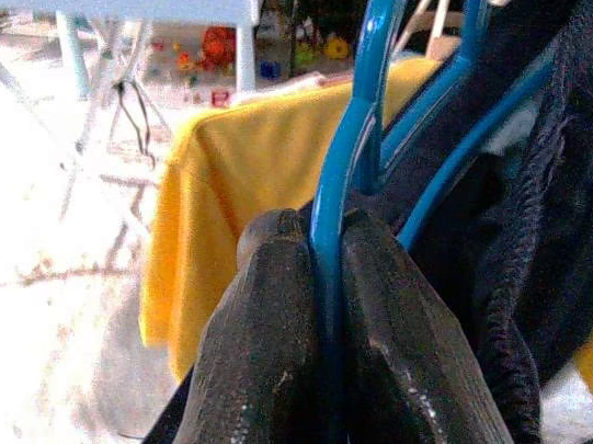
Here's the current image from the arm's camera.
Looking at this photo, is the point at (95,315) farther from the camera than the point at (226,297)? Yes
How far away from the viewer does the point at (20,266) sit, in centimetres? Approx. 114.5 cm
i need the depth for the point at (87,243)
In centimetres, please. Approx. 121.3 cm
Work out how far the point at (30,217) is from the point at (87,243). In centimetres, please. Approx. 21.5 cm
